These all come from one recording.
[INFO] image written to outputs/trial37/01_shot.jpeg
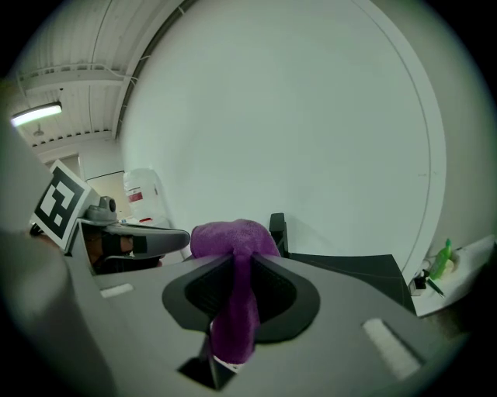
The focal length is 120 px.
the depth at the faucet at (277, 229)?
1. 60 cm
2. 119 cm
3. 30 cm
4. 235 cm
3.
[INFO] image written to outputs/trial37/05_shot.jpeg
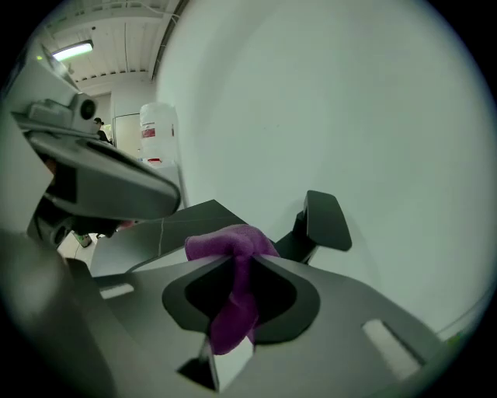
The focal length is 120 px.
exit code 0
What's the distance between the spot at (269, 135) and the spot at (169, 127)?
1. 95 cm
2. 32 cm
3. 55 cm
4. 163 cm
1.
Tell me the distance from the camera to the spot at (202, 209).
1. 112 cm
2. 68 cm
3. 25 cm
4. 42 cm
4.
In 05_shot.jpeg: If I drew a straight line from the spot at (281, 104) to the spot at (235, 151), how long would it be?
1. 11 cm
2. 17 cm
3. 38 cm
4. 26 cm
2.
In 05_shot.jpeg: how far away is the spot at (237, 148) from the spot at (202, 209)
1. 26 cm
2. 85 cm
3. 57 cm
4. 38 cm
1.
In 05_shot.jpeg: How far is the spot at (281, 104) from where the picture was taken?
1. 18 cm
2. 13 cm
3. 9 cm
1.
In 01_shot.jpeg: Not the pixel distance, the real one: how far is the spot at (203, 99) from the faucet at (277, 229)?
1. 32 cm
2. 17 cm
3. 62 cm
3.
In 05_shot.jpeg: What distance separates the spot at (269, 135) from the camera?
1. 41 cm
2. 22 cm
2.
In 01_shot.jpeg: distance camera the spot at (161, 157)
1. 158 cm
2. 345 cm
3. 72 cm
3.
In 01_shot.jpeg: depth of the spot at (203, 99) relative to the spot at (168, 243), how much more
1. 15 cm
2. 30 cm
2.
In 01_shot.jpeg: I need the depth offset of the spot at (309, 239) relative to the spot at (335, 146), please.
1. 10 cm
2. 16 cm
1.
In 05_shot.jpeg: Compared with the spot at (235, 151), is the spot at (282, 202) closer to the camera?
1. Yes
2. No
1.
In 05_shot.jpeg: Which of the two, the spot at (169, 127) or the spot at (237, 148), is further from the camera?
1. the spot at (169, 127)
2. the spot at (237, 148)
1.
